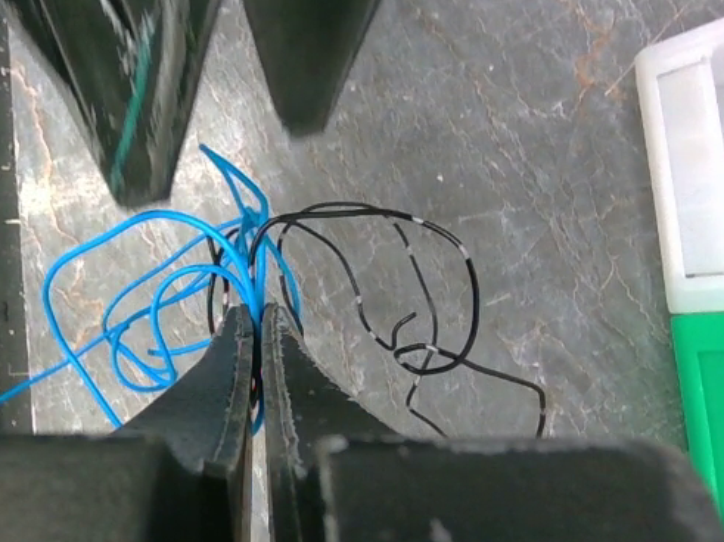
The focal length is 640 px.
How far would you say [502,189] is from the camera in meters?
0.328

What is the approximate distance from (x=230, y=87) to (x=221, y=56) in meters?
0.018

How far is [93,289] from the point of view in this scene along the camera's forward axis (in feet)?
1.019

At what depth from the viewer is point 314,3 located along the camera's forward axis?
0.181m

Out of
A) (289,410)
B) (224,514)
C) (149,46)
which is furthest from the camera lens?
(149,46)

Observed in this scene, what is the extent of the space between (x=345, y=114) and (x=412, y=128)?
0.113ft

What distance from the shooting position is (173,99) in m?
0.118

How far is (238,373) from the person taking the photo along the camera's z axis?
0.101 metres

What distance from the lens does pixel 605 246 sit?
32.8 centimetres

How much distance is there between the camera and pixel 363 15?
0.177m

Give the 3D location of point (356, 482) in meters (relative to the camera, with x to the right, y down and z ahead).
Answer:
(0.000, 0.011, 0.034)

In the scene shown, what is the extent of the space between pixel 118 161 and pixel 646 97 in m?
0.253

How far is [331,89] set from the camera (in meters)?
0.189

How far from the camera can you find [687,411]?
294mm

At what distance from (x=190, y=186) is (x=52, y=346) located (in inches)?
4.27

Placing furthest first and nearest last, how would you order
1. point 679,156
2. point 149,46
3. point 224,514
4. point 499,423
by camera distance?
point 499,423 → point 679,156 → point 149,46 → point 224,514

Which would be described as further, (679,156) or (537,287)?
(537,287)

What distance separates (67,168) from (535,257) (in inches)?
9.55

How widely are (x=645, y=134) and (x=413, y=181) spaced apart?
0.105 metres

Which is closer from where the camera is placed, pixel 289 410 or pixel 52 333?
pixel 289 410

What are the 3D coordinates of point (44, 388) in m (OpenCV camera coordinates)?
(-0.160, 0.060, 0.305)

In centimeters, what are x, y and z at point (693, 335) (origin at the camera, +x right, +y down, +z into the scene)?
(13.6, 2.6, 28.9)
